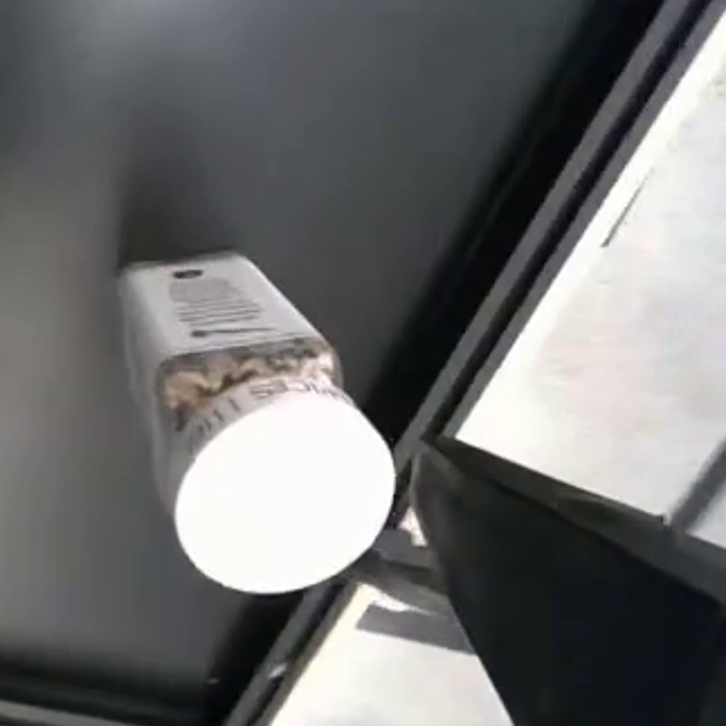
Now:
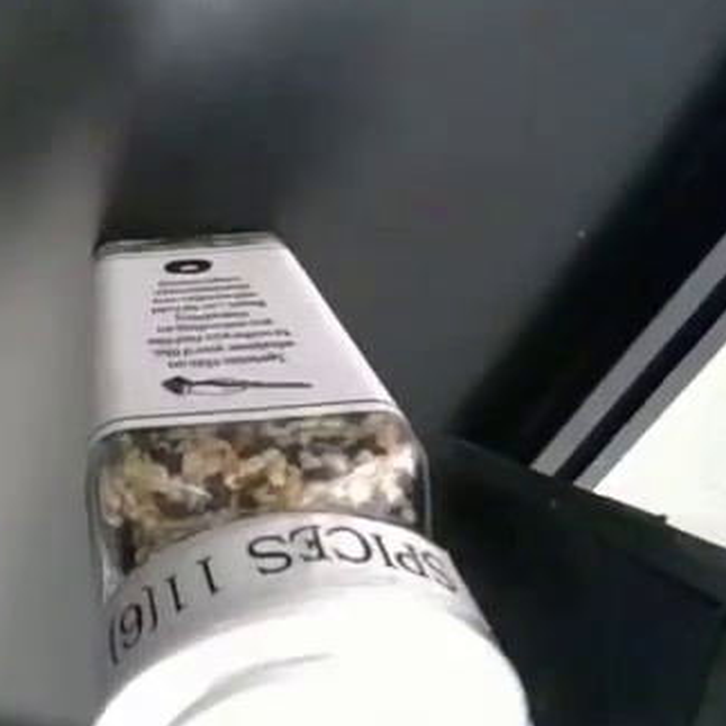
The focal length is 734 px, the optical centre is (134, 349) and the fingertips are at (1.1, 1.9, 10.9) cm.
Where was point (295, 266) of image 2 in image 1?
[254, 268]
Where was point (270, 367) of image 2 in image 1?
[250, 321]
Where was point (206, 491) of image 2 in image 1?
[223, 381]
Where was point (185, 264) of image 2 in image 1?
[185, 272]
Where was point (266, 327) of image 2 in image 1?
[243, 302]
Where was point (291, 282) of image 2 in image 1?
[253, 277]
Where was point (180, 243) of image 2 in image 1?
[178, 261]
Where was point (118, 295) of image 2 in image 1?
[145, 293]
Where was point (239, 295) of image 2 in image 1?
[224, 287]
